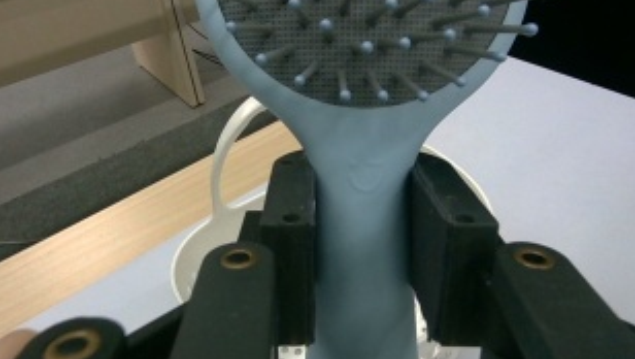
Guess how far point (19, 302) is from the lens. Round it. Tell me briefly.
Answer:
Estimated at 35cm.
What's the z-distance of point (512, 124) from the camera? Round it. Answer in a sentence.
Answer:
It's 45cm away.
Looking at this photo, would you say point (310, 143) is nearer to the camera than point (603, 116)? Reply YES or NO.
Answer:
YES.
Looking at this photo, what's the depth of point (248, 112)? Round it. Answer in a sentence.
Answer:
It's 21cm away.
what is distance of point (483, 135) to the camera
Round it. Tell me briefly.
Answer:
About 45cm from the camera.
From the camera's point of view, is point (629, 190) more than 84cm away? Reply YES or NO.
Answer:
NO.
